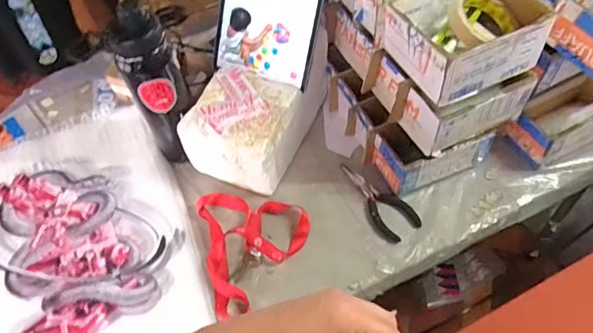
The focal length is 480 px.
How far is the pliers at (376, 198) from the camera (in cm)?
70.1
